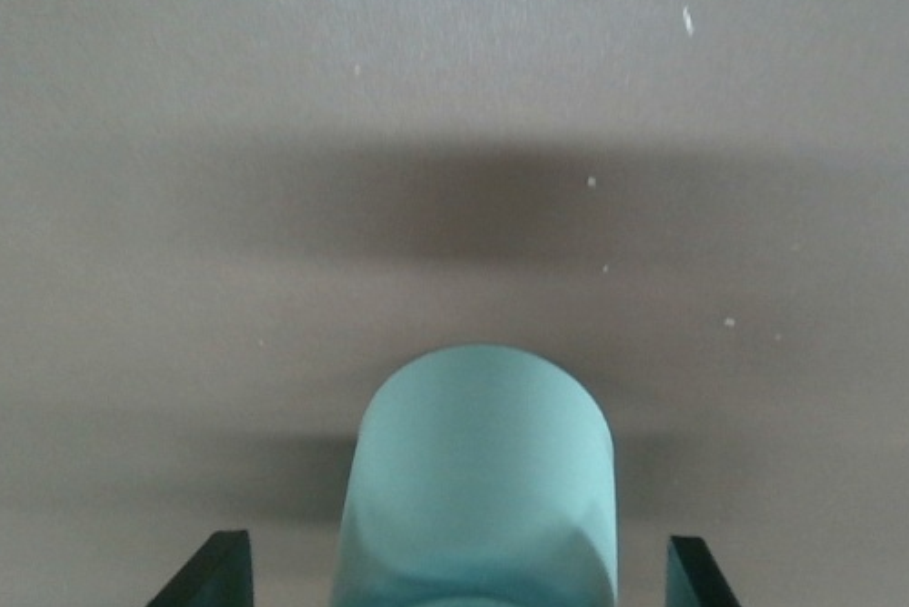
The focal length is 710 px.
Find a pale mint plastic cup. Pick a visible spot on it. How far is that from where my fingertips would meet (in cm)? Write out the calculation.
Where the fingertips would meet: pixel (466, 553), depth ≈ 16.4 cm
Pale mint plastic cup: pixel (474, 602), depth ≈ 11.9 cm
Ahead = object depth - fingertip depth = 11.9 - 16.4 = -4.5 cm
Right of the fingertips ≈ 0.4 cm
Down from the fingertips ≈ -0.8 cm
Distance = sqrt(ahead^2 + right^2 + down^2) = sqrt((-4.5)^2 + 0.4^2 + (-0.8)^2) = 4.6 cm
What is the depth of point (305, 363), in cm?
19.9
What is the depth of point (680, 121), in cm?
18.0
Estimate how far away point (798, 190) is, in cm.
18.5
